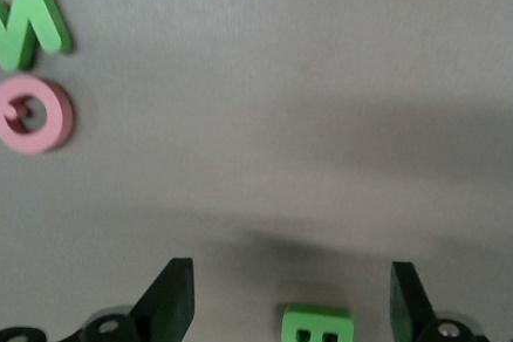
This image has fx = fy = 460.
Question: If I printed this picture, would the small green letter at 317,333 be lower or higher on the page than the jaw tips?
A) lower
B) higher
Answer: A

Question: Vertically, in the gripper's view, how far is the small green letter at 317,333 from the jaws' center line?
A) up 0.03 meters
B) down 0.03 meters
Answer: B

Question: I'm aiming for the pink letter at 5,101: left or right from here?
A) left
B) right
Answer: A

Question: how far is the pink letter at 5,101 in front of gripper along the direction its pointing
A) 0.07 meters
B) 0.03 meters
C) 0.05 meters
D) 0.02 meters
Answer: B

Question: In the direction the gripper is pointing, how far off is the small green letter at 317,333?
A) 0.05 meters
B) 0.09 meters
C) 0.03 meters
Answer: C

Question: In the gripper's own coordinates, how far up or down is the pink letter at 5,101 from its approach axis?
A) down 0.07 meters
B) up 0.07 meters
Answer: B

